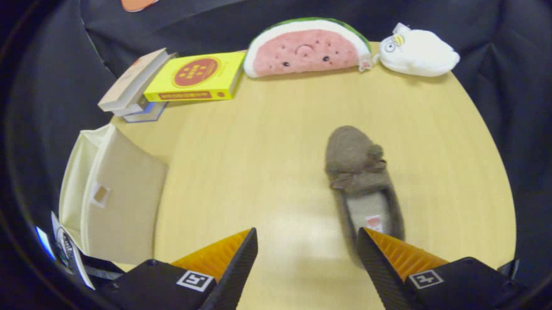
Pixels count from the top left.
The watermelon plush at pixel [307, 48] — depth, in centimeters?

Around 37.7 cm.

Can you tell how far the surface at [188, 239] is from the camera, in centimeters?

30.9 cm from the camera.

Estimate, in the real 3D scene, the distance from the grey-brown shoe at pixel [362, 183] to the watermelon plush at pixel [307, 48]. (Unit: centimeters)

Looks like 34.1 cm.

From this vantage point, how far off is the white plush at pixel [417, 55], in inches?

Depth: 12.2 in.

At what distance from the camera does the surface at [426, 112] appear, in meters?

It's about 0.328 m away.

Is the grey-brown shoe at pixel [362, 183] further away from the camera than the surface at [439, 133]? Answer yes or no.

no

